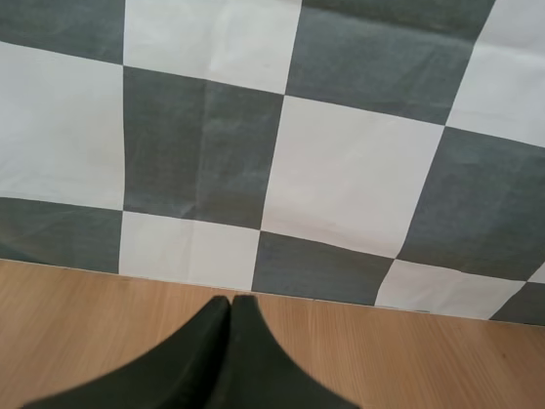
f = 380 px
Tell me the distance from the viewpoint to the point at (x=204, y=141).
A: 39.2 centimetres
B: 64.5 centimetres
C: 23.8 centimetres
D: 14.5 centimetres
A
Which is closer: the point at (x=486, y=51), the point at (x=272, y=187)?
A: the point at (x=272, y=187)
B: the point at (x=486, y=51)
B
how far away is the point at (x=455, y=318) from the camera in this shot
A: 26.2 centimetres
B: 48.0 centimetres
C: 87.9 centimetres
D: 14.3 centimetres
B
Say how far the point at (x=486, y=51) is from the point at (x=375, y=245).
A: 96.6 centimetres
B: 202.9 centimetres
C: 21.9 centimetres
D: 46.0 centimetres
C
